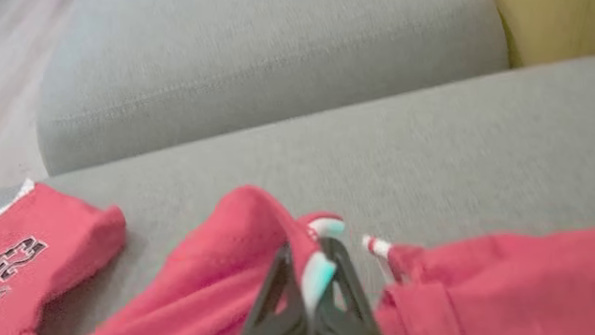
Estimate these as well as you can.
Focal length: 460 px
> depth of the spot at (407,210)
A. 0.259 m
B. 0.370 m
A
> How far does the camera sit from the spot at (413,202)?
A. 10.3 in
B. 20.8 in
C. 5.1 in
A
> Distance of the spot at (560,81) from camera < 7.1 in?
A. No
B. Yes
A
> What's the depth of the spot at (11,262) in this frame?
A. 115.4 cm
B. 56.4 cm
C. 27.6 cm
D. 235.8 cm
C
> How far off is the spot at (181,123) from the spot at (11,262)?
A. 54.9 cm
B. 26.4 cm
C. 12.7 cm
B
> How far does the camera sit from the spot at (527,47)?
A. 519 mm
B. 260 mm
A
